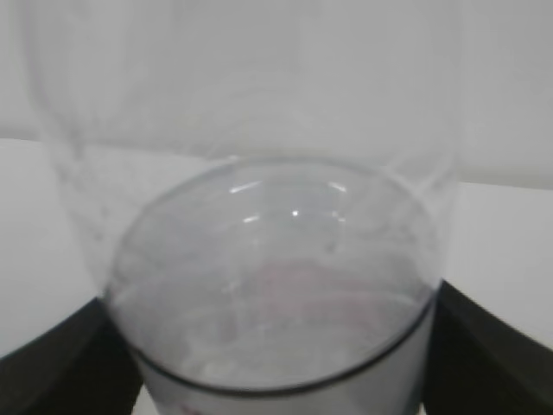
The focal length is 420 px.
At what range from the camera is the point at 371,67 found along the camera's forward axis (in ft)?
0.97

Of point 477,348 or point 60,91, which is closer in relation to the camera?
point 477,348

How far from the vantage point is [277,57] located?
0.31 m

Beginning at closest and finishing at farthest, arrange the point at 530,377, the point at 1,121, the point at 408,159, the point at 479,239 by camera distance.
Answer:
1. the point at 530,377
2. the point at 479,239
3. the point at 408,159
4. the point at 1,121

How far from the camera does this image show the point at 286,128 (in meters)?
0.35

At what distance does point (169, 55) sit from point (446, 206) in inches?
9.45

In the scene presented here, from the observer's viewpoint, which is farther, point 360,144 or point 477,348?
point 360,144

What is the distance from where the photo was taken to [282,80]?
1.064ft

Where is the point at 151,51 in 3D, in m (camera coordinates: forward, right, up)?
(0.345, -0.103, 0.114)

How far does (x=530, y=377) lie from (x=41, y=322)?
253 mm

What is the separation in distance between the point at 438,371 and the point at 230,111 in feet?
0.96

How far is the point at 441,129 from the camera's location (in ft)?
1.01

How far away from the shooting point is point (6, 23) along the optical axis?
0.38m

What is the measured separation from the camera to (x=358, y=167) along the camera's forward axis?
0.34 metres

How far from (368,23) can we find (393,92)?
0.05 meters

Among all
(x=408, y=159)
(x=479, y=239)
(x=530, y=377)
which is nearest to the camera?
(x=530, y=377)

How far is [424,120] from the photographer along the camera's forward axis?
0.31 meters

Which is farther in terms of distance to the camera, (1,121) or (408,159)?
(1,121)

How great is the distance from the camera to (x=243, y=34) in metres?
0.31

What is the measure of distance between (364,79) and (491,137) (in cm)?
9.8

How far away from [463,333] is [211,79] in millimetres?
300

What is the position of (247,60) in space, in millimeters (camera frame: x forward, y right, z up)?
(324, -24, 100)

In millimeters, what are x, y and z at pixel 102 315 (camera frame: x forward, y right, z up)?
(85, -35, -25)
